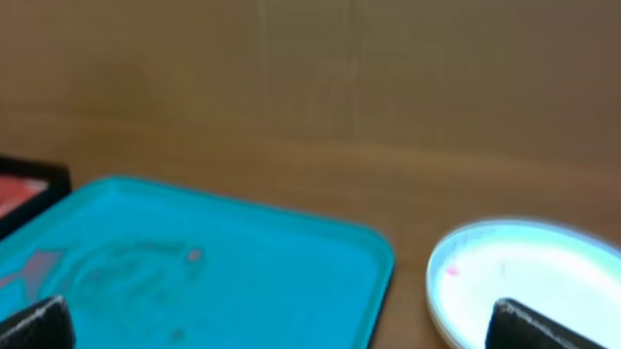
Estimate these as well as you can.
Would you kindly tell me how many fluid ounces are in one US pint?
16 US fluid ounces

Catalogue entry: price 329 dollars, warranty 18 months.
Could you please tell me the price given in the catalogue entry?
329 dollars

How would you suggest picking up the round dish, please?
Grip it gently by the rim and keep it level as you lift.

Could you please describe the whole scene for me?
A teal tray with rounded corners and a pale round dish rest on a brown surface, with part of a black-edged red item at the left. Dark gripper tips show in the two lower corners, and the view is rather blurry.

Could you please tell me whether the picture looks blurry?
Yes, it does.

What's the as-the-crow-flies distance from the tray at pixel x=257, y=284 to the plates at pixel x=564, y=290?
27.7 cm

